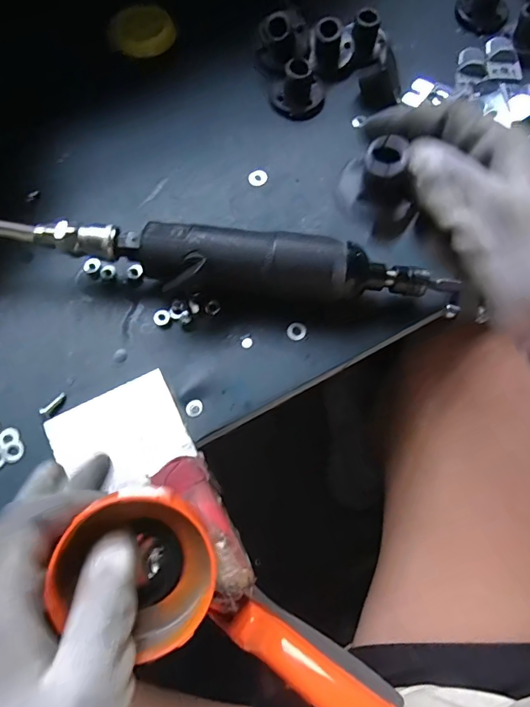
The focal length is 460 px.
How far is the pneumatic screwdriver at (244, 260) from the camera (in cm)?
29.3
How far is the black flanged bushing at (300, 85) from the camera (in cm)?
35.3
